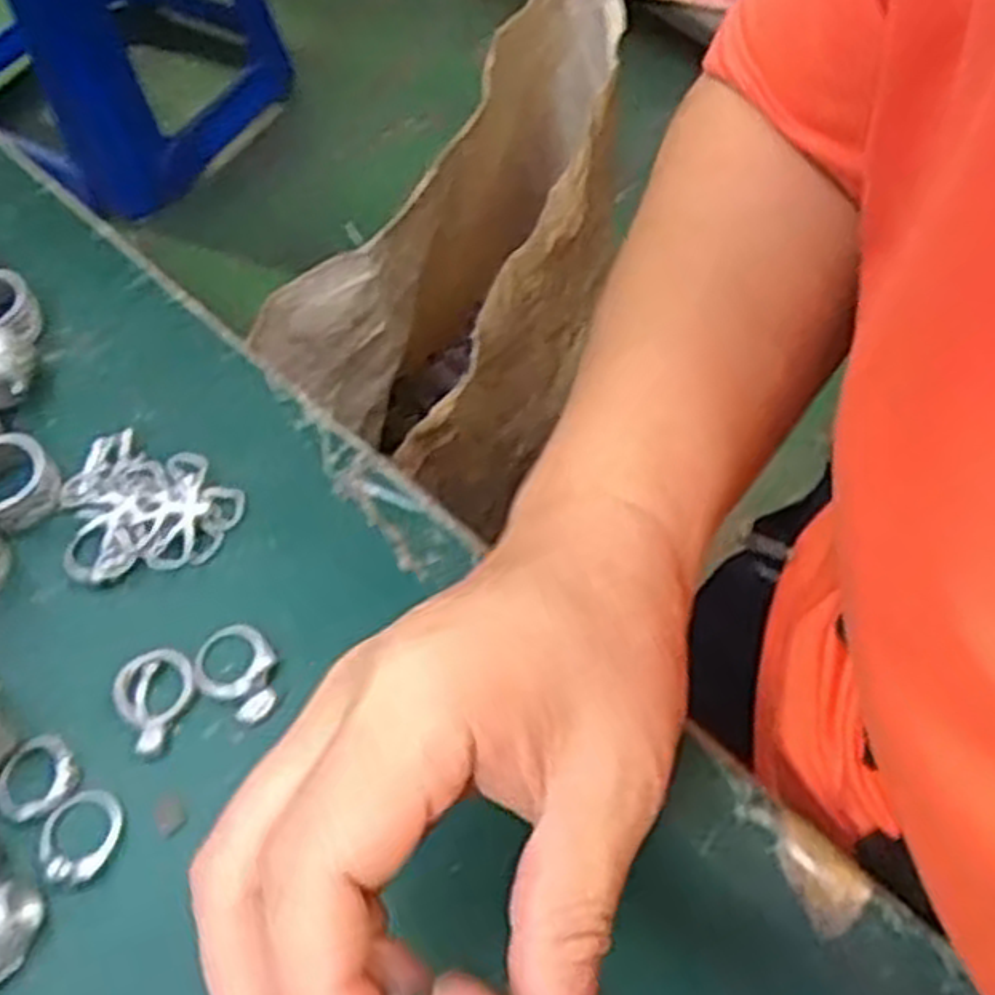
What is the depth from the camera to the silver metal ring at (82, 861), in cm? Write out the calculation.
Edges: (81, 791), (81, 889)
Real size across the line of sight: about 2.6 cm
Size in the image = 889 - 791 = 98 px
Focal length: about 1090 px
Distance = focal length * real size / size in the image = 1090 * 2.6 / 98 = 28.9 cm
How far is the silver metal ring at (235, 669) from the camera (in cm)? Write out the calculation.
Edges: (244, 624), (244, 726)
Real size across the line of sight: about 3.0 cm
Size in the image = 726 - 624 = 102 px
Distance = focal length * real size / size in the image = 1090 * 3.0 / 102 = 32.1 cm
